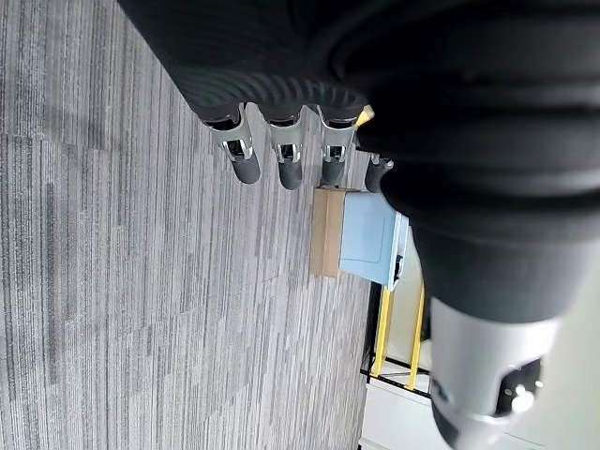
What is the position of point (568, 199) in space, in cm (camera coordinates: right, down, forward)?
(4.4, -0.7, 5.0)

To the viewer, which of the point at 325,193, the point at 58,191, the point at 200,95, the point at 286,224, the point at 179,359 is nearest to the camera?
the point at 200,95

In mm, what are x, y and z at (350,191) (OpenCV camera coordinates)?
(187, -215, 1256)

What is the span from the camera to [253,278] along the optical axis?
103.3 cm

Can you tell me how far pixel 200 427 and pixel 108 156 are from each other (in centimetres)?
83.8

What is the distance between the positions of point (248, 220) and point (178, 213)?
266 mm

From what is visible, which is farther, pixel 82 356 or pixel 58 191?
pixel 82 356

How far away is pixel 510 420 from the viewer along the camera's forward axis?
69mm

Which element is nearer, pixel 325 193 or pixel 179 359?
pixel 179 359

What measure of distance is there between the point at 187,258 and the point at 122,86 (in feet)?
1.309

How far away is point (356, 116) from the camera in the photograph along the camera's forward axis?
0.422 ft

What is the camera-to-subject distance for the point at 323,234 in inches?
52.75

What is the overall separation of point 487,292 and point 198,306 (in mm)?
860

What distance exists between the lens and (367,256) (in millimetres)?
1252

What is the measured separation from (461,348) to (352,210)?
121.0 centimetres

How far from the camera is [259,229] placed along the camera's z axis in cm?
100.7

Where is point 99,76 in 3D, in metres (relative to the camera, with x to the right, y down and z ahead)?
(-0.368, -0.295, 0.523)

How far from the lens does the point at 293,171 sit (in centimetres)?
18.2

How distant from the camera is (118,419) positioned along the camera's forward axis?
67.9cm

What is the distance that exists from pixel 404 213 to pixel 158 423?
965 millimetres

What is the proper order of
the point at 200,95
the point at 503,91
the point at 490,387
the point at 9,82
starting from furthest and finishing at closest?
the point at 9,82 > the point at 200,95 > the point at 490,387 > the point at 503,91

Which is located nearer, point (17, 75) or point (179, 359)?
point (17, 75)

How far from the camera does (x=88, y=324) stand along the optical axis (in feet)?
1.915
